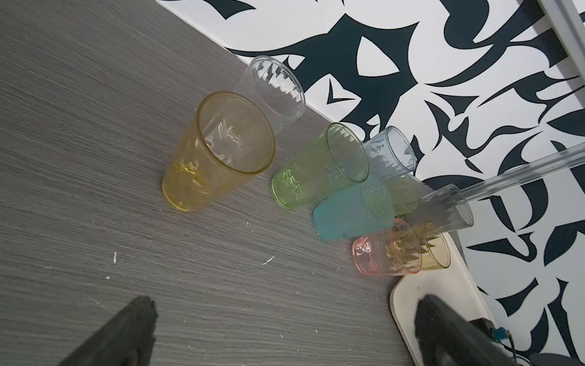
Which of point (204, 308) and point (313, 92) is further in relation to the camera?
point (313, 92)

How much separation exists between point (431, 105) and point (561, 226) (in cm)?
47.5

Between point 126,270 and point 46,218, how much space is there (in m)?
0.084

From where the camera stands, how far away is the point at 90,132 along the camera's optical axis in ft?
0.962

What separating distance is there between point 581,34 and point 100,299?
2.601 ft

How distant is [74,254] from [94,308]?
4.9 cm

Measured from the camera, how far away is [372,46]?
0.512 m

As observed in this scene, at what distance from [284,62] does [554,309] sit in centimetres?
85.7

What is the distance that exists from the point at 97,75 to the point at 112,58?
0.035m

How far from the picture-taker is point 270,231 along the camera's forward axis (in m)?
0.410

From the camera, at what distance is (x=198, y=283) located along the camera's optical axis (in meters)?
0.317

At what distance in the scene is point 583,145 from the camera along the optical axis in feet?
2.430

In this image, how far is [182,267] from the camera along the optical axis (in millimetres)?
311

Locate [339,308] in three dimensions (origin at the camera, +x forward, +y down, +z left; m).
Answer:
(0.444, 0.179, -0.071)

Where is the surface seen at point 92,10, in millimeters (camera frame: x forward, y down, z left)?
(342, -219, 272)

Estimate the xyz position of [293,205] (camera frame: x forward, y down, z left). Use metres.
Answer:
(0.430, 0.031, -0.001)

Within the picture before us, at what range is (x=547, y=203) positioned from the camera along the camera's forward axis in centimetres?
78.0

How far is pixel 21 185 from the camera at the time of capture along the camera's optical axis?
241mm

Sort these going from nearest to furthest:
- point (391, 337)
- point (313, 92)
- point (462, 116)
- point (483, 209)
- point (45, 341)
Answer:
point (45, 341) → point (391, 337) → point (313, 92) → point (462, 116) → point (483, 209)

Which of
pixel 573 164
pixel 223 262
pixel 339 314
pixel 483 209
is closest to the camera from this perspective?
pixel 223 262

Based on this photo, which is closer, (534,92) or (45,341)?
(45,341)

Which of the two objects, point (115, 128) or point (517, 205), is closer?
point (115, 128)

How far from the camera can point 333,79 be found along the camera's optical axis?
569 mm
